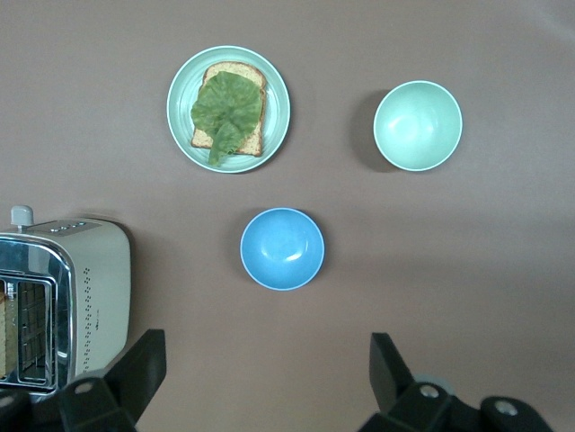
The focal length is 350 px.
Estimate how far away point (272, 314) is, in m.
0.631
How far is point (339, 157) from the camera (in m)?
0.592
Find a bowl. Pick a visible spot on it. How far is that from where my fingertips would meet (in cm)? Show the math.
Where the fingertips would meet: at (268, 351), depth ≈ 16.4 cm
Bowl: at (282, 249), depth ≈ 60.9 cm
Ahead = object depth − fingertip depth = 60.9 − 16.4 = 44.5 cm
Right of the fingertips ≈ -0.3 cm
Down from the fingertips ≈ -1.0 cm
Distance = √(ahead² + right² + down²) = √(44.5² + (-0.3)² + (-1.0)²) = 44.5 cm
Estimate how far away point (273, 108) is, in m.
0.573
